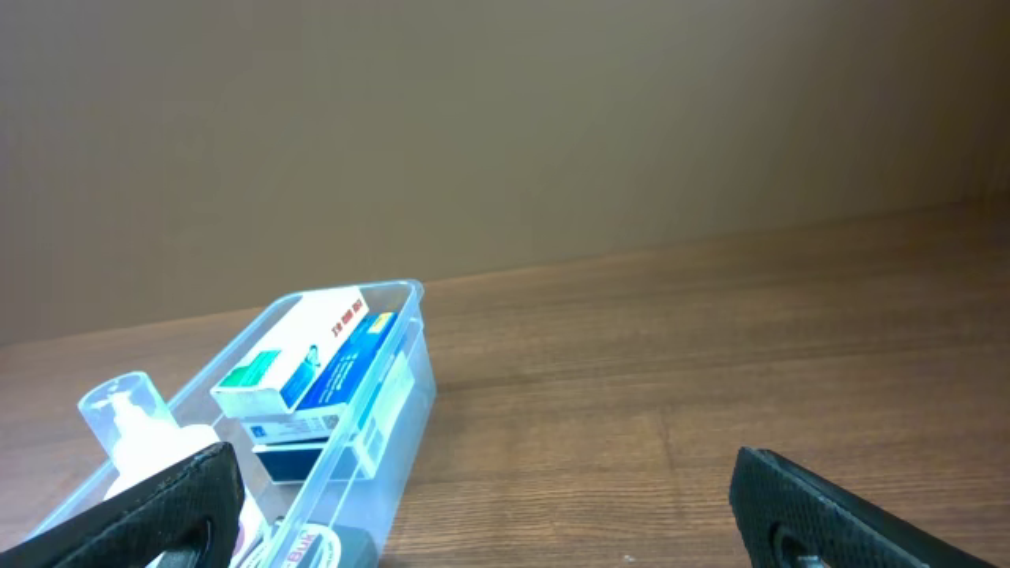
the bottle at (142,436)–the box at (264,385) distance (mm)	73
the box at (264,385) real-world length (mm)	124
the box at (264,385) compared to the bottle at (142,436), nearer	bottle
